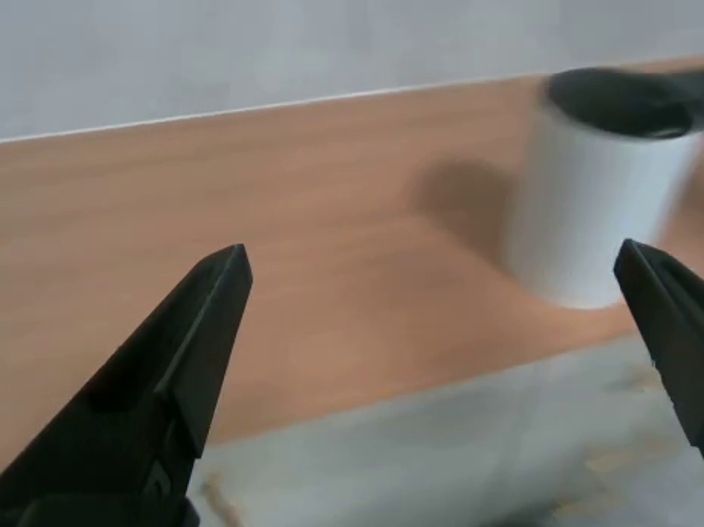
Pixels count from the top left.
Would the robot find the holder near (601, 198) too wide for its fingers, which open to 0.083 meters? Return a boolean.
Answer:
True
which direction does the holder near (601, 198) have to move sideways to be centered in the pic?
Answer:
Left
